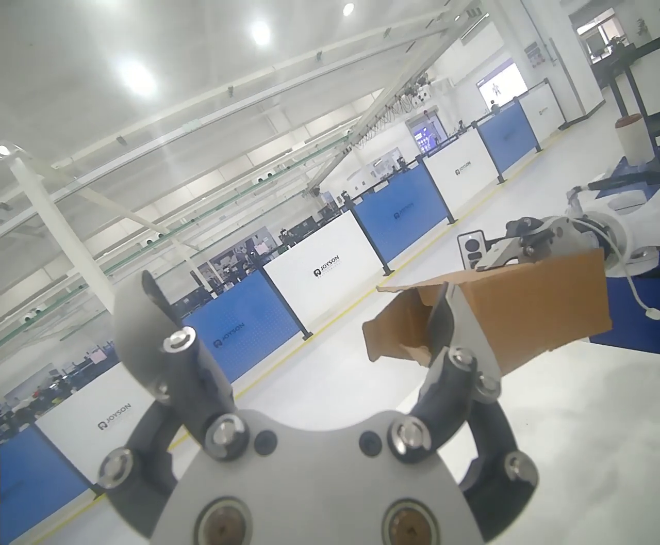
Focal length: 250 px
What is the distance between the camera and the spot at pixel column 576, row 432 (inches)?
14.2 inches

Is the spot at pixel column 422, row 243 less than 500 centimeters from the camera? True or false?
True

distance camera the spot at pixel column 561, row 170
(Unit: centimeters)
304.3 centimeters

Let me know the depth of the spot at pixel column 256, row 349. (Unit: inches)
123.2 inches

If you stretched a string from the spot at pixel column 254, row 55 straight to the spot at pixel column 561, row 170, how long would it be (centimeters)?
467.3 centimeters

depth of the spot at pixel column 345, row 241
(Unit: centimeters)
338.8 centimeters

